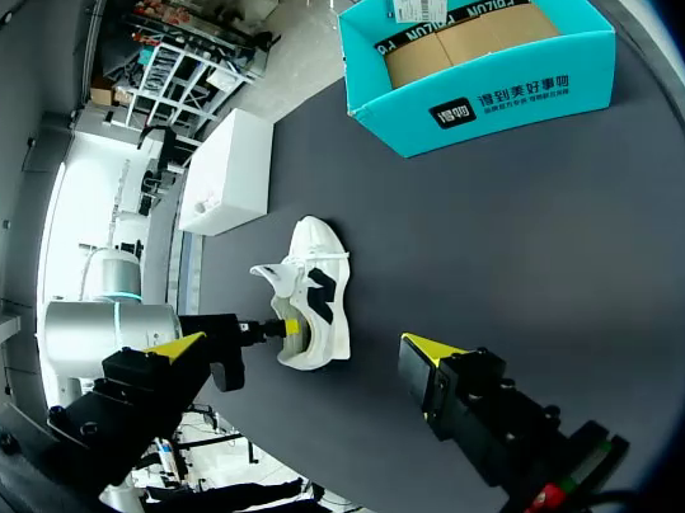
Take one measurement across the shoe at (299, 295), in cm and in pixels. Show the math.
Actual size ≈ 13.7 cm
Edge pixels: (273, 304), (347, 281)
Size in pixels = √((347 - 273)² + (304 - 281)²) = 77 px
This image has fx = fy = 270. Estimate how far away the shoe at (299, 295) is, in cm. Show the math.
Distance from the camera = focal length × actual size / size in pixels = 270 × 13.7 / 77 = 48.0 cm
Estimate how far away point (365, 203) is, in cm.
48.1
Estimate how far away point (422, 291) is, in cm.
37.3
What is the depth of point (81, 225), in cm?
329.8
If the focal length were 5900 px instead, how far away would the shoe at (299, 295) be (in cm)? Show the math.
Distance from the camera = focal length × actual size / size in pixels = 5900 × 13.7 / 77 = 1049.7 cm
